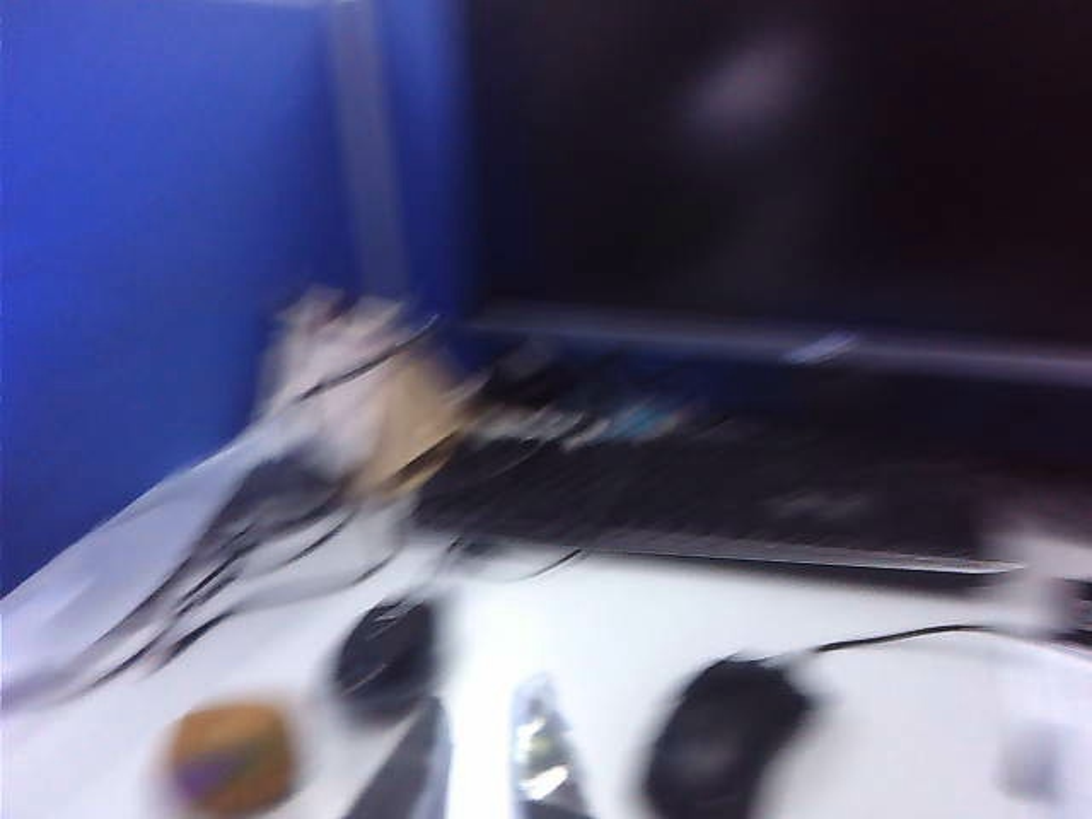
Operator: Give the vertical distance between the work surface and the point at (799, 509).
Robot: 1.5 inches
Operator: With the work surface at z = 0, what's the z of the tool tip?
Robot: 10.1 inches
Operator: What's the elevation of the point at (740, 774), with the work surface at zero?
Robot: 0.9 inches
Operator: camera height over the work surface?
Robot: 12.9 inches
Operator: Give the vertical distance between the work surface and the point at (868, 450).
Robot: 2.0 inches
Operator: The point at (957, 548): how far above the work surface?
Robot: 1.4 inches
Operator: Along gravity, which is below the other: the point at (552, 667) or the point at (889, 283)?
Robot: the point at (552, 667)
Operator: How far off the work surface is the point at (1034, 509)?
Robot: 0.0 inches
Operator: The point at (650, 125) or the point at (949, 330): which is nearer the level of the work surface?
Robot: the point at (949, 330)
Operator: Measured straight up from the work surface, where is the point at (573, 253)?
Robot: 7.8 inches
